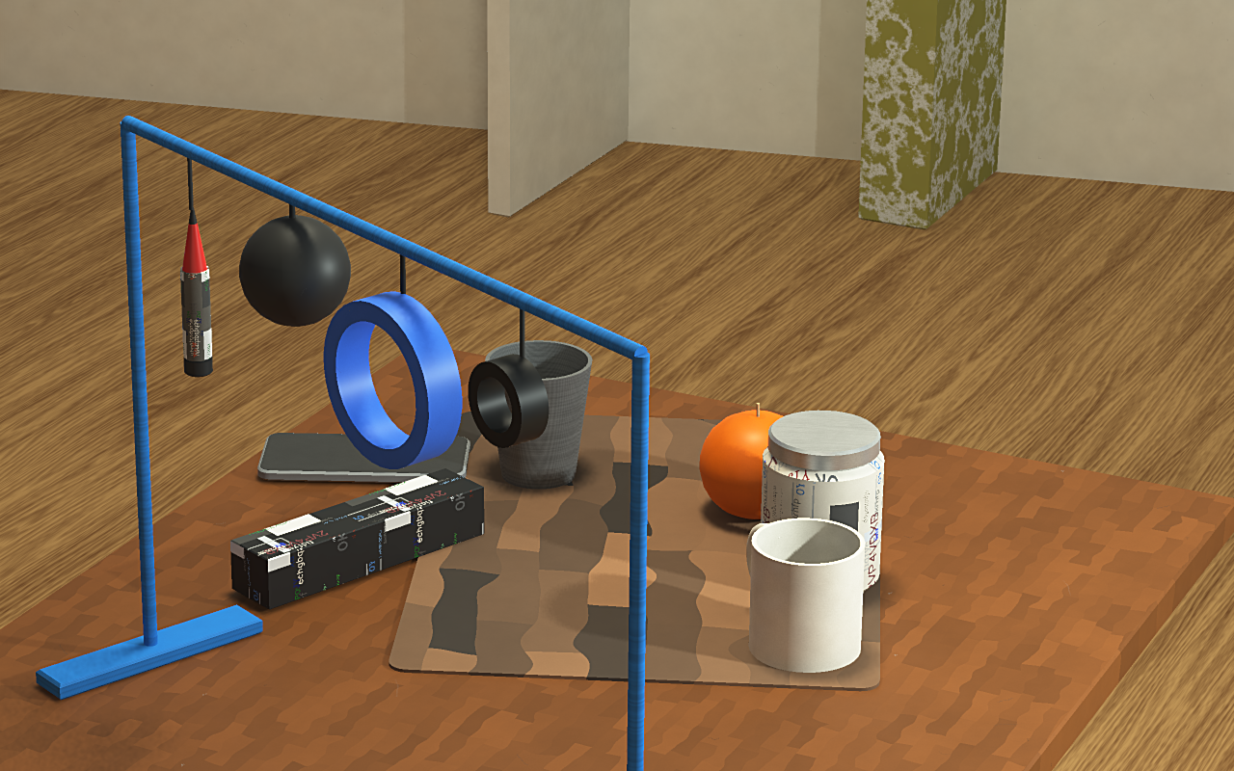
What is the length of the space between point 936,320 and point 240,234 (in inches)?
41.58

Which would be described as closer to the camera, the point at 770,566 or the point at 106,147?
the point at 770,566

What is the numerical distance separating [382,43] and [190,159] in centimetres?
353.0

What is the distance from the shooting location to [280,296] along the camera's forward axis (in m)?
2.07

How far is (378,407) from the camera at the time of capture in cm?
206.1

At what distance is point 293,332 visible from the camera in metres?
4.84

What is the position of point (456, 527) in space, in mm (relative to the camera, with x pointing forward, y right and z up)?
(2519, -115, -102)

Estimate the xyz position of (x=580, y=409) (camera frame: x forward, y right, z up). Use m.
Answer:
(2.603, -0.027, -0.018)

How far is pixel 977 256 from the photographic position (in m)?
5.15

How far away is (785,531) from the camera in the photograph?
7.807 ft

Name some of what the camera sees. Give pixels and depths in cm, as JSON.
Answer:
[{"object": "ball", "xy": [294, 271], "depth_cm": 206.8}]

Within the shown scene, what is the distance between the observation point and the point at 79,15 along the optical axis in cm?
577.1

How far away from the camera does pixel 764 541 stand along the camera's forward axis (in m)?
2.37

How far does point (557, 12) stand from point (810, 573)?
3.08 metres

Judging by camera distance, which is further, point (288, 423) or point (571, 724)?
point (288, 423)

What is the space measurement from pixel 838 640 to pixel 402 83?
11.303 ft

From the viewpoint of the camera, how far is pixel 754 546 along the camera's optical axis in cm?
233.9

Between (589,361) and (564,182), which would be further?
(564,182)
